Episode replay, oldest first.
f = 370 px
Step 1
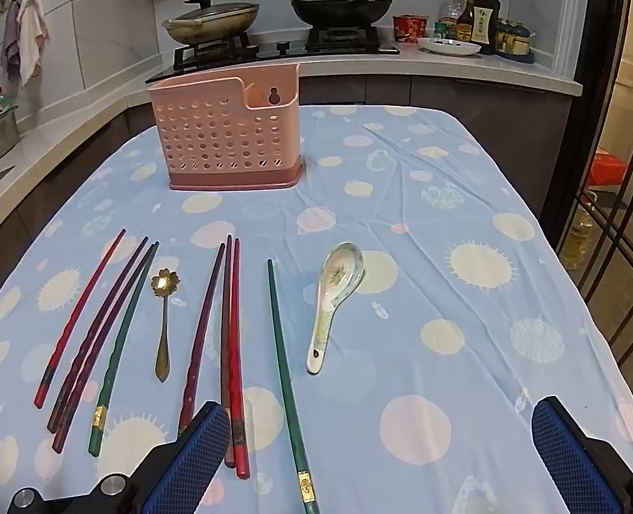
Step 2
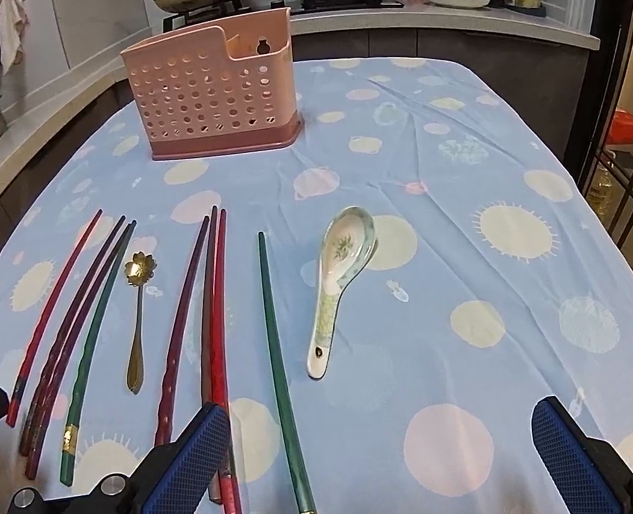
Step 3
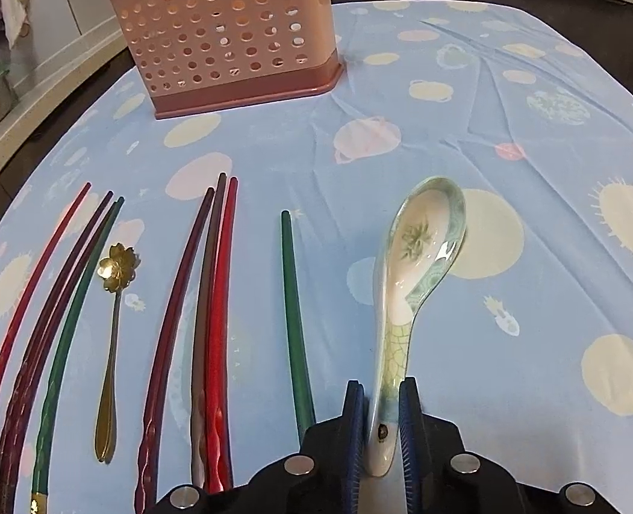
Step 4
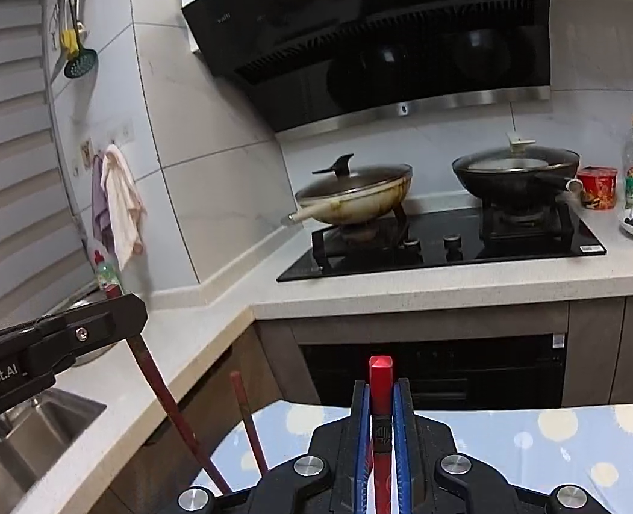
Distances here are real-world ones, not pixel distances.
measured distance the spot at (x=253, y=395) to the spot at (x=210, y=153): 64 cm
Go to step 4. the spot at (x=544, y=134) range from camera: 95 cm
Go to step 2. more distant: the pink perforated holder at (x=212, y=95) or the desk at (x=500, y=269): the pink perforated holder
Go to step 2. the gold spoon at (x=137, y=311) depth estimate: 25 cm
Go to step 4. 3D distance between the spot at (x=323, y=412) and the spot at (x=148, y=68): 86 cm
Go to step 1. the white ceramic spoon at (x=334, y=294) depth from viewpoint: 31 cm
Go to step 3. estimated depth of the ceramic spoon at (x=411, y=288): 14 cm
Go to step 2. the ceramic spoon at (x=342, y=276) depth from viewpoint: 24 cm
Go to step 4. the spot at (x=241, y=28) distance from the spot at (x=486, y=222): 82 cm
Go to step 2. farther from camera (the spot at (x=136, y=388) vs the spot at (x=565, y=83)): the spot at (x=565, y=83)
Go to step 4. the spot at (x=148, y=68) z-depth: 78 cm
